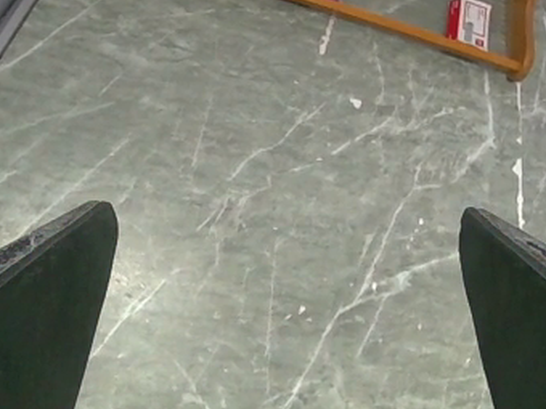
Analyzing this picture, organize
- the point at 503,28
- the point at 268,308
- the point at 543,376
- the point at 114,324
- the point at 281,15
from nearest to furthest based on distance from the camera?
the point at 543,376 → the point at 114,324 → the point at 268,308 → the point at 281,15 → the point at 503,28

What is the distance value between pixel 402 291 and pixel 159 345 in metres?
0.204

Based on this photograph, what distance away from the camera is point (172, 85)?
1.898ft

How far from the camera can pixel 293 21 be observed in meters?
0.649

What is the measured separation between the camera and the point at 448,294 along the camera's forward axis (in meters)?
0.547

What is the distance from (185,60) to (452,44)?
0.285 meters

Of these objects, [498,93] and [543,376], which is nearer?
[543,376]

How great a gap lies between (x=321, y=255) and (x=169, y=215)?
131 mm

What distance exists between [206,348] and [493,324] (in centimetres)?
37.5

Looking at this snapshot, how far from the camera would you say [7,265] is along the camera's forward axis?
10.6cm

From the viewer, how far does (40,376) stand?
114 millimetres

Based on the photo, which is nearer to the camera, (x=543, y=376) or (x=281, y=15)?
(x=543, y=376)

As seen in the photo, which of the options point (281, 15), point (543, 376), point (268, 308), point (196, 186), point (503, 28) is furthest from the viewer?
point (503, 28)

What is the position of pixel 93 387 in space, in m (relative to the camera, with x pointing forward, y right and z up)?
(0.451, -0.124, -0.125)

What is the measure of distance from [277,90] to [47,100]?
20.9cm

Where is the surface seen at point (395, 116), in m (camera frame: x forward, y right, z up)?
(0.624, 0.123, 0.089)

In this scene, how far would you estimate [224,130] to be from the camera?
57.0cm

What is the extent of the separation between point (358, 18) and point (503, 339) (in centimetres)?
58.1

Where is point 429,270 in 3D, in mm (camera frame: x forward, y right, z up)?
(553, 137, -57)

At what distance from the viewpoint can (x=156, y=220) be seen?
51.7 cm

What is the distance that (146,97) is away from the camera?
567 mm

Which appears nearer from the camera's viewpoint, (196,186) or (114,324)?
(114,324)

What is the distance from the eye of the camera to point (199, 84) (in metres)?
0.587
